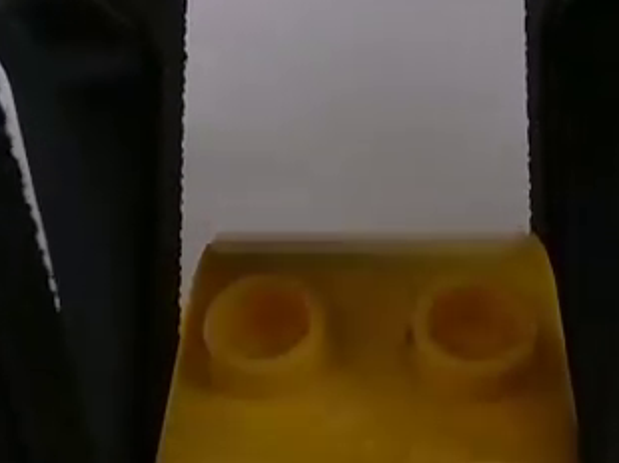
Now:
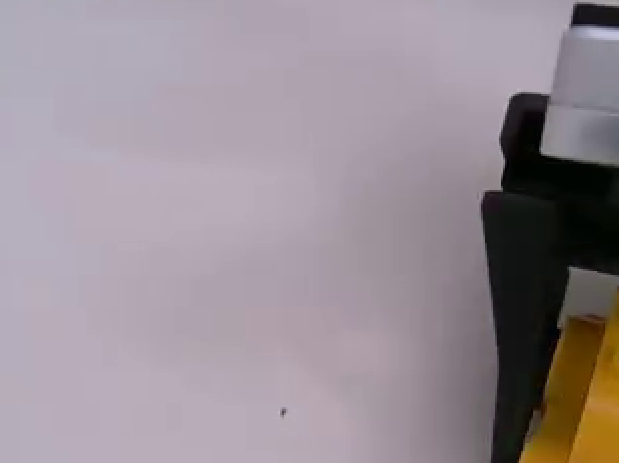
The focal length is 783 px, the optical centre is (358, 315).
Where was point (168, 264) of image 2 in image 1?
out of view
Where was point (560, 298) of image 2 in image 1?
moved
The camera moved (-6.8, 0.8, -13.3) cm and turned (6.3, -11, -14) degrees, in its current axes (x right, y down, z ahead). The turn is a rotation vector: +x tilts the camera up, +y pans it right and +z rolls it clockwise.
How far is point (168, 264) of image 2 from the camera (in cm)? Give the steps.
In image 1: out of view, so can't triangulate
Depth ~ 30.2 cm
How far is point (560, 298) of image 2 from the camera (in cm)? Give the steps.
In image 1: it moved, so can't triangulate
Depth ~ 20.2 cm
